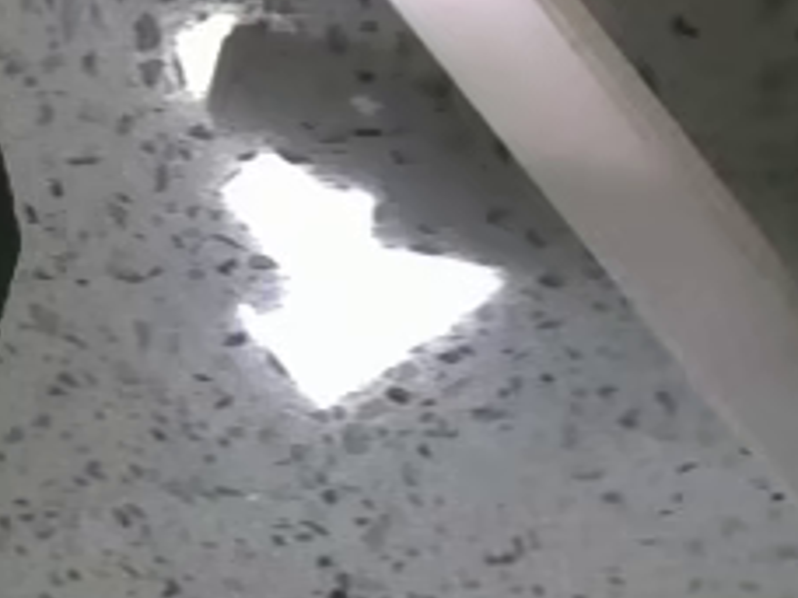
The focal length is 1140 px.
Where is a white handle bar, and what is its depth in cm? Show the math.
Pixel: (558, 134)
Opposite edges: (519, 162), (634, 71)
Size in pixels = sqrt((634 - 519)^2 + (162 - 71)^2) = 147 px
Actual size ≈ 1.4 cm
Distance = focal length * actual size / size in pixels = 1140 * 1.4 / 147 = 10.9 cm
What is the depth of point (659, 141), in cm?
10.4
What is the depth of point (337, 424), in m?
0.165
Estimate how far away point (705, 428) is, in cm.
15.1
